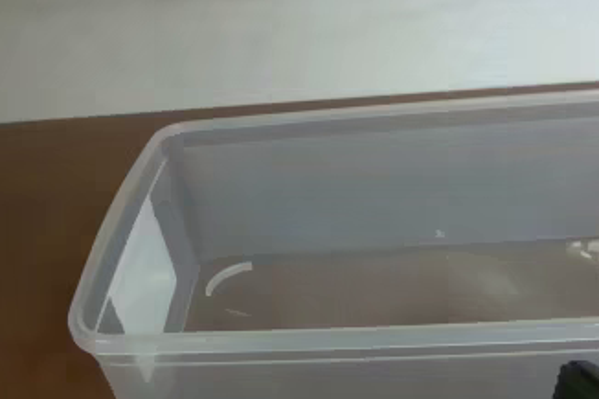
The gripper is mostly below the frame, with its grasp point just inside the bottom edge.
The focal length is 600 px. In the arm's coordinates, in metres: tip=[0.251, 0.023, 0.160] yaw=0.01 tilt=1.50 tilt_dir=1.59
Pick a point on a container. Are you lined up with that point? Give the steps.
Container: at (456, 276)
Where the gripper would land if lowered vertically: below the picture
Error right in the picture ≈ 0.098 m
Error up in the picture ≈ 0.229 m
Picture right, in the arm's axes = (cos(yaw), sin(yaw)) = (cos(0.01), sin(0.01)) = (1.000, 0.010)
Picture up, in the arm's axes = (-sin(yaw), cos(yaw)) = (-0.010, 1.000)
Move = error right × picture right + error up × picture up = 0.098 × (1.000, 0.010) + 0.229 × (-0.010, 1.000) = (0.096, 0.230) m
Goal = tip + move = (0.251, 0.023) + (0.096, 0.230) = (0.347, 0.253) m
Distance to move = √(0.096² + 0.230²) = 0.249 m
Lined up (within 0.02 m)? 0.249 ≥ 0.02, so no
